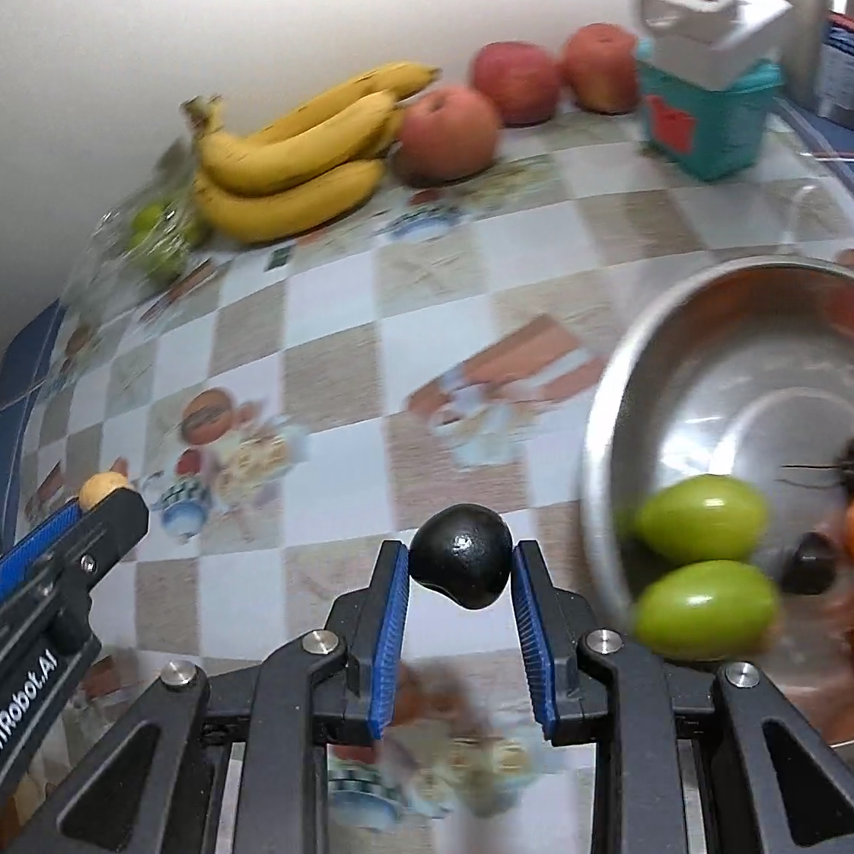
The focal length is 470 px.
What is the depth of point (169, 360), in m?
0.314
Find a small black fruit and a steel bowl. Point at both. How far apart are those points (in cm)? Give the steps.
Small black fruit: at (461, 556), depth ≈ 11.6 cm
Steel bowl: at (686, 323), depth ≈ 19.4 cm
Gap across the image ≈ 13.4 cm
Depth gap = 19.4 − 11.6 = 7.8 cm
Straight-line distance = √(gap across the image² + depth gap²) = √(13.4² + 7.8²) = 15.5 cm
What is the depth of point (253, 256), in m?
0.331
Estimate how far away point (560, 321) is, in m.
0.235
